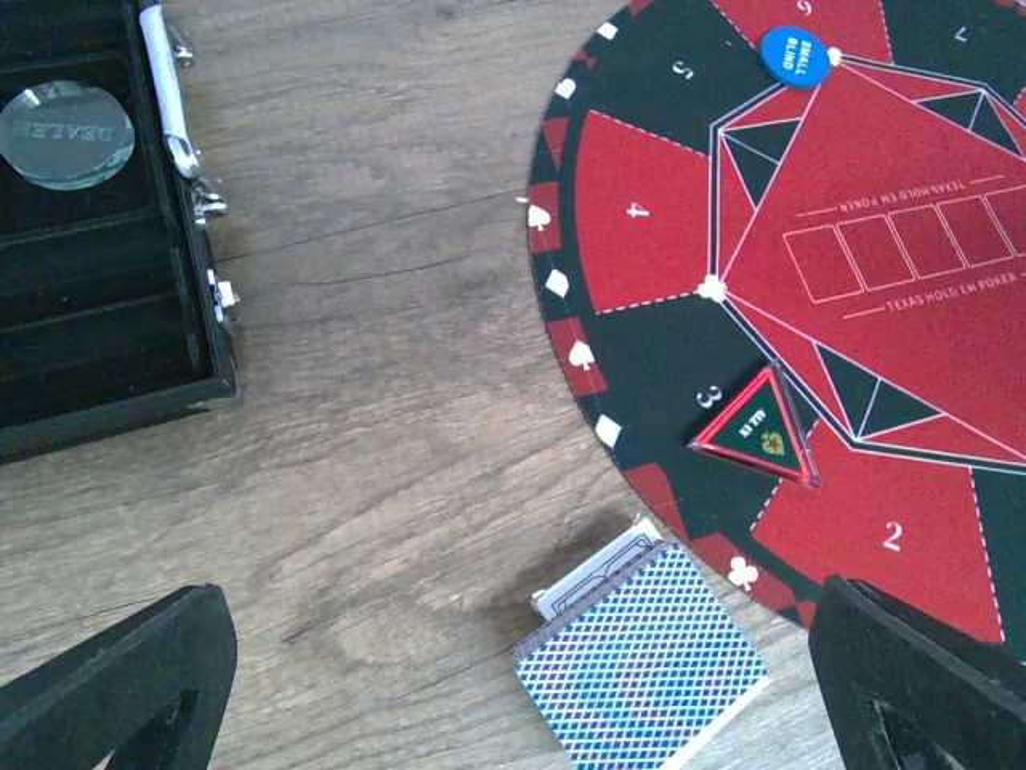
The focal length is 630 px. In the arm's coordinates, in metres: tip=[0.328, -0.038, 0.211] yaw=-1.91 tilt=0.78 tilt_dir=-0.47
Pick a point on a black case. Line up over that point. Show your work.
Black case: pixel (116, 344)
Going straight down, the gripper lands at: (469, 614)
Error right in the image ~ -0.165 m
Error up in the image ~ 0.119 m
Image right, in the arm's axes = (cos(yaw), sin(yaw)) = (cos(-1.91), sin(-1.91)) = (-0.333, -0.943)
Image up, in the arm's axes = (-sin(yaw), cos(yaw)) = (0.943, -0.333)
Move = error right * image right + error up * image up = -0.165 * (-0.333, -0.943) + 0.119 * (0.943, -0.333) = (0.167, 0.116) m
New position = tip + move = (0.328, -0.038) + (0.167, 0.116) = (0.495, 0.078) m
Length of the move = sqrt(0.167**2 + 0.116**2) = 0.203 m
Lined up before moving (within 0.02 m)? 0.203 >= 0.02, so no
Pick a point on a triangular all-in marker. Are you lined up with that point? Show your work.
Triangular all-in marker: pixel (757, 432)
Going straight down, the gripper lands at: (469, 614)
Error right in the image ~ 0.147 m
Error up in the image ~ 0.086 m
Image right, in the arm's axes = (cos(yaw), sin(yaw)) = (cos(-1.91), sin(-1.91)) = (-0.333, -0.943)
Image up, in the arm's axes = (-sin(yaw), cos(yaw)) = (0.943, -0.333)
Move = error right * image right + error up * image up = 0.147 * (-0.333, -0.943) + 0.086 * (0.943, -0.333) = (0.032, -0.167) m
New position = tip + move = (0.328, -0.038) + (0.032, -0.167) = (0.360, -0.205) m
Length of the move = sqrt(0.032**2 + (-0.167)**2) = 0.170 m
Lined up (within 0.02 m)? 0.170 >= 0.02, so no
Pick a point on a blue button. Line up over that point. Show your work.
Blue button: pixel (792, 52)
Going straight down, the gripper lands at: (469, 614)
Error right in the image ~ 0.208 m
Error up in the image ~ 0.346 m
Image right, in the arm's axes = (cos(yaw), sin(yaw)) = (cos(-1.91), sin(-1.91)) = (-0.333, -0.943)
Image up, in the arm's axes = (-sin(yaw), cos(yaw)) = (0.943, -0.333)
Move = error right * image right + error up * image up = 0.208 * (-0.333, -0.943) + 0.346 * (0.943, -0.333) = (0.257, -0.311) m
New position = tip + move = (0.328, -0.038) + (0.257, -0.311) = (0.585, -0.349) m
Length of the move = sqrt(0.257**2 + (-0.311)**2) = 0.403 m
Lined up before moving (within 0.02 m)? 0.403 >= 0.02, so no
